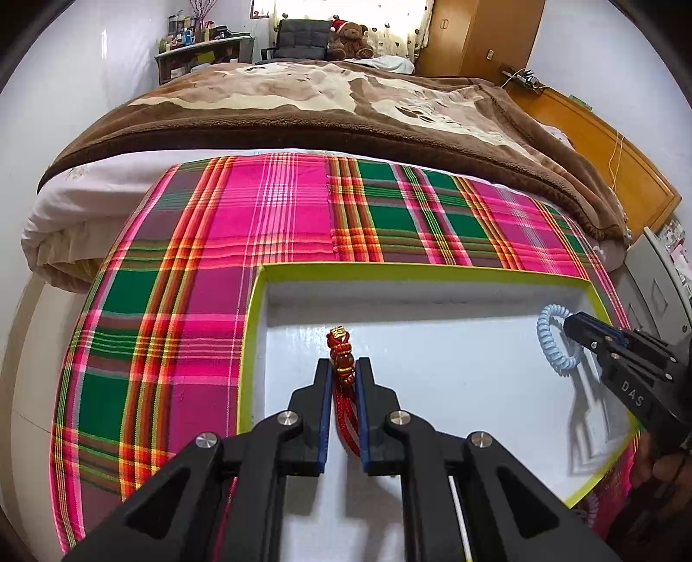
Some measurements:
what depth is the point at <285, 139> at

About 335 mm from the camera.

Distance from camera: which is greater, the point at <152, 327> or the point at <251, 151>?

the point at <251, 151>

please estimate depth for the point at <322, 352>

The point at <322, 352> sits about 136 mm away.

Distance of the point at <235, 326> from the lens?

About 139 mm from the camera.

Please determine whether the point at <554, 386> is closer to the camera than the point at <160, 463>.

no

